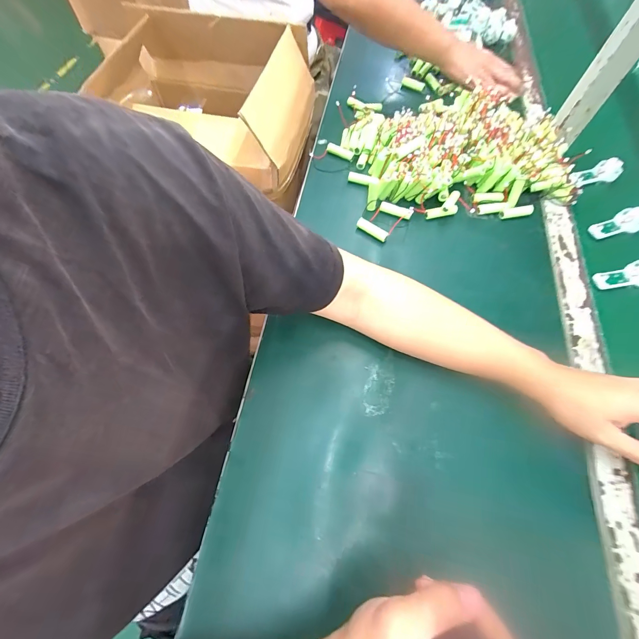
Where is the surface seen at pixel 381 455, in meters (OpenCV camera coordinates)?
(0.068, 0.151, 0.356)

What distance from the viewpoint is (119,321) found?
210 mm

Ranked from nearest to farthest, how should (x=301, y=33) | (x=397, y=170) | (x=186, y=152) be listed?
1. (x=186, y=152)
2. (x=397, y=170)
3. (x=301, y=33)

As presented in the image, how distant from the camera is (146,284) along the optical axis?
21.7 cm

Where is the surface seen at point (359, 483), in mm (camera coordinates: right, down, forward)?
(43, 174, 340)

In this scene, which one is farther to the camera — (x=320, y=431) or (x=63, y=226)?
(x=320, y=431)

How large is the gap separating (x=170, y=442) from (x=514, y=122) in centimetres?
69.9

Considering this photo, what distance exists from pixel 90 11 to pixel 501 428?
6.511 feet

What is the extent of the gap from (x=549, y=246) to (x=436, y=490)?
1.354 feet

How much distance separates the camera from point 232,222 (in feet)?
0.790

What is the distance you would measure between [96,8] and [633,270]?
6.373 feet

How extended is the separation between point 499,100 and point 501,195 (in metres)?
0.187

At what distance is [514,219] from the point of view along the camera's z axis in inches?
20.50

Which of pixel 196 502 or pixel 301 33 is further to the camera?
pixel 301 33

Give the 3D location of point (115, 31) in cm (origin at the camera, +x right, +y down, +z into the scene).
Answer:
(-80.2, -113.0, 126.2)

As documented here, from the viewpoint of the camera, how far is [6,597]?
189mm

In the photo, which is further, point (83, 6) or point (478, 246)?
point (83, 6)

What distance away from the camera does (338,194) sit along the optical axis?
56.9 cm

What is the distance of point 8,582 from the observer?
18.9cm

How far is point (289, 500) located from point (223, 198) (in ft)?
0.979

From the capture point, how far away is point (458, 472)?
13.82 inches

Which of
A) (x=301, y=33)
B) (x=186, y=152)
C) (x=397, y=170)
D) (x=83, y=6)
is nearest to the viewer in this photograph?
(x=186, y=152)

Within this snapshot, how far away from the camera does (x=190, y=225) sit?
0.217m
